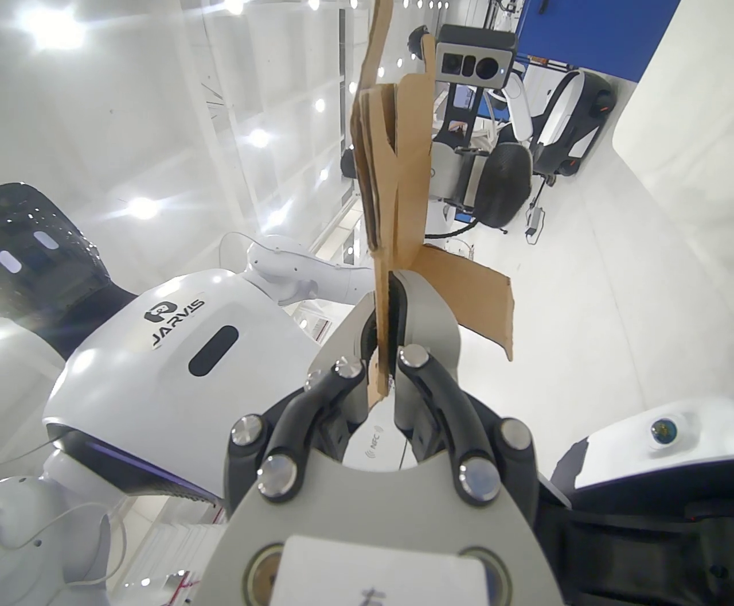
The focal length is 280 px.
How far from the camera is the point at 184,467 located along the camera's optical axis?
268mm

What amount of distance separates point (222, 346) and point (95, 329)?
0.20 metres

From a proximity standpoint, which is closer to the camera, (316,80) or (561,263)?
(561,263)

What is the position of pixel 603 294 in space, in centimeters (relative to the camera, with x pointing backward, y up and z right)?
(-139.6, -0.9, 116.6)

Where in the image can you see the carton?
(402, 171)

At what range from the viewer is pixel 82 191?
268.6 centimetres

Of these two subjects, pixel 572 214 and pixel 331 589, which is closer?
pixel 331 589

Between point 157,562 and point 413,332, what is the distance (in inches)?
177.54

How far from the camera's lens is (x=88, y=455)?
0.25 metres

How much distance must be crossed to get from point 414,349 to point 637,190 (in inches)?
75.70

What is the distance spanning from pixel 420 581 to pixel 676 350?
1.33 m

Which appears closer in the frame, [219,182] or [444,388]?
[444,388]

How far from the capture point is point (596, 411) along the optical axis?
3.801ft

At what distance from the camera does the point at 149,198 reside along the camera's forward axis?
3.29 meters

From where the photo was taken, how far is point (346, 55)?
5.29 meters

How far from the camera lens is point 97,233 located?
2930 mm

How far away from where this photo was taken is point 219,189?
13.323ft

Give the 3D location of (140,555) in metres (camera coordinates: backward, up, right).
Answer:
(-2.613, -2.855, -2.580)
